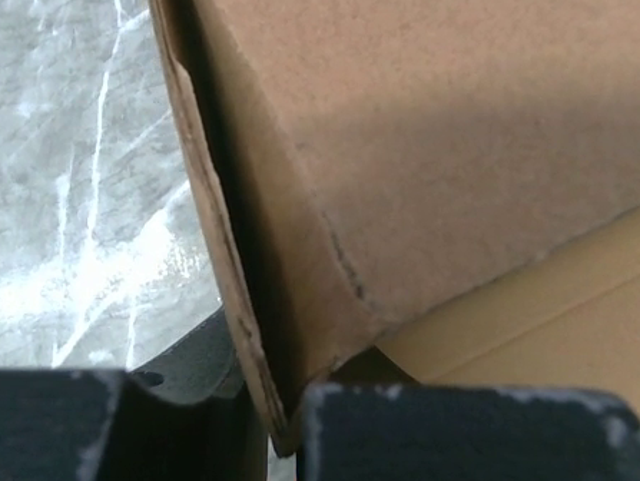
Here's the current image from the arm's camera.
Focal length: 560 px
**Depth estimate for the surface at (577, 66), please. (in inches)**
Approximately 2.9 inches.

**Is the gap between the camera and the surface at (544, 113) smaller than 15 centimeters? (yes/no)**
Yes.

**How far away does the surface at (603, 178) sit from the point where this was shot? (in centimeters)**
Approximately 6.9 centimeters.

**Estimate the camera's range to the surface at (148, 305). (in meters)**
Approximately 0.234 meters.

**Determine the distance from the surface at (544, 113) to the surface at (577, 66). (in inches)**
Approximately 0.3 inches.

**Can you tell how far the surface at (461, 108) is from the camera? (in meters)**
Approximately 0.073 meters.

